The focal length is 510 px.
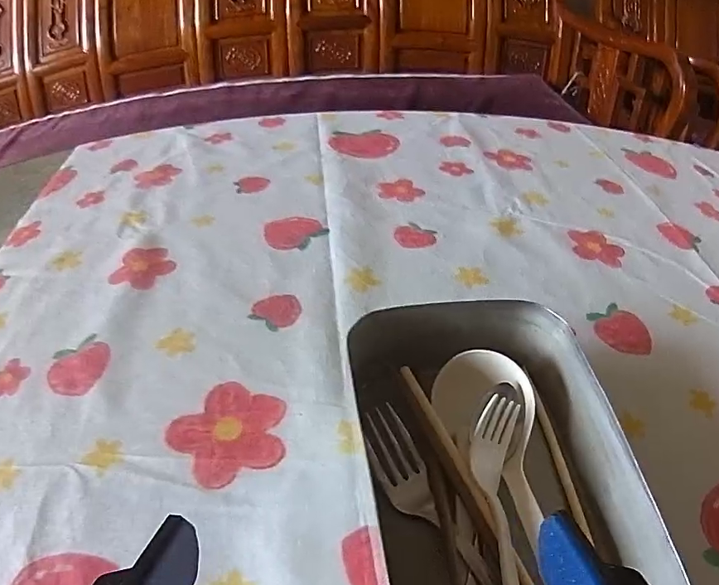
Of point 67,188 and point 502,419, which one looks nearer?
point 502,419

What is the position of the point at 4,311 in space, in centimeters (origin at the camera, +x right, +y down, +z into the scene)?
(-29.8, 0.2, 35.4)

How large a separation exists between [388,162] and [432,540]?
39.7 centimetres

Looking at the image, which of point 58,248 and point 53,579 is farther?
point 58,248

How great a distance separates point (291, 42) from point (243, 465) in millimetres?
1145

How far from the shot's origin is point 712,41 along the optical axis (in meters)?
1.14

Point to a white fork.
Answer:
[499,460]

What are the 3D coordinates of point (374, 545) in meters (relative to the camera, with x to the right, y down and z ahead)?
(0.005, 0.093, 0.171)

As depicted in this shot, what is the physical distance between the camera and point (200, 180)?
50.1cm

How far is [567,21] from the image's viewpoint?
1078mm

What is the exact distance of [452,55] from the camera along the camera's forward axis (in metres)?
1.19

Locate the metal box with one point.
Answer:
(599, 392)

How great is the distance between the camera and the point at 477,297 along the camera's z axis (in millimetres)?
360

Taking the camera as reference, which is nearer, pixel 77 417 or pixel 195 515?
pixel 195 515

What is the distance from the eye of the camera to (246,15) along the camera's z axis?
1.10m

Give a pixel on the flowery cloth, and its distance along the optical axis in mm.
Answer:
(221, 285), 367 mm

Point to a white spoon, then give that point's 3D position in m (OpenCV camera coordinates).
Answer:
(479,376), at (0.063, 0.044, 0.262)

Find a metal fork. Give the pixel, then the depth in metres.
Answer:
(398, 460), 0.242 metres

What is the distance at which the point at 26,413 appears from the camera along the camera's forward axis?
27.5cm

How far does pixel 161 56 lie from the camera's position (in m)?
1.13

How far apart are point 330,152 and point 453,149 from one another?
0.453 ft

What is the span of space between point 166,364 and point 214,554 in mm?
135
